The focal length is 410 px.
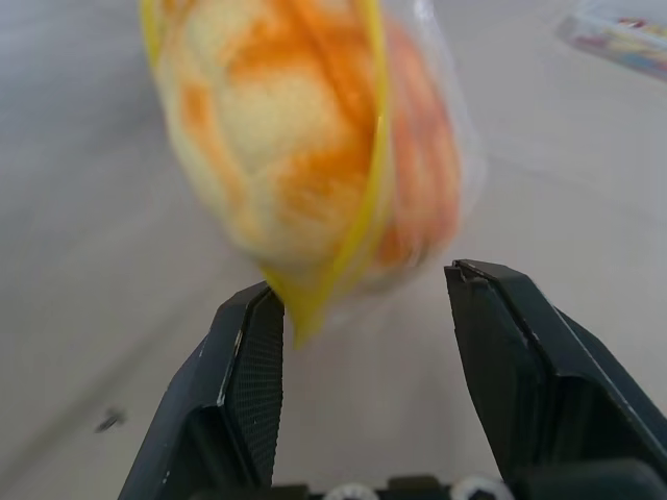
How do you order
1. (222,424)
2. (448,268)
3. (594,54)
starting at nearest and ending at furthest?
(222,424) < (448,268) < (594,54)

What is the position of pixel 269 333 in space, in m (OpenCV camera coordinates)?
(-0.012, 0.017, 0.082)

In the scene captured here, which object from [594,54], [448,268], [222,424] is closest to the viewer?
[222,424]

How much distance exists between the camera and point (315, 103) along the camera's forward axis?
0.063 m

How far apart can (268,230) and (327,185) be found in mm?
13

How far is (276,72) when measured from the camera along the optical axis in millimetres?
65

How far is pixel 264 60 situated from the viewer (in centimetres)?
6.5

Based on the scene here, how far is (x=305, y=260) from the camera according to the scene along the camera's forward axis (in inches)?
2.77

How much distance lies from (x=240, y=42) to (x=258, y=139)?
0.017 meters

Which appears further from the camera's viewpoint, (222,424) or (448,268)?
(448,268)

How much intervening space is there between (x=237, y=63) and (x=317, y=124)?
0.019m

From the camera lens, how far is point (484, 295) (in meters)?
0.077

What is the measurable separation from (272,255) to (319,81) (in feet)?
0.096

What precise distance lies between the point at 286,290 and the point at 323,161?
0.027 meters

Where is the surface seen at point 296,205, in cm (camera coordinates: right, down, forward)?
(-0.5, -0.7, 6.6)

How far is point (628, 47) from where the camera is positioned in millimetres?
312

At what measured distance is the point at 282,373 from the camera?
0.092 m

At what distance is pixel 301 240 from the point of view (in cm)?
6.8

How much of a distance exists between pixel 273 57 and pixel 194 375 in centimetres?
5.2

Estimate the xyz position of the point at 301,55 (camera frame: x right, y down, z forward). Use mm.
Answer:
(-4, -30, 63)

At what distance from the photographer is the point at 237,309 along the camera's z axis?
0.080 m
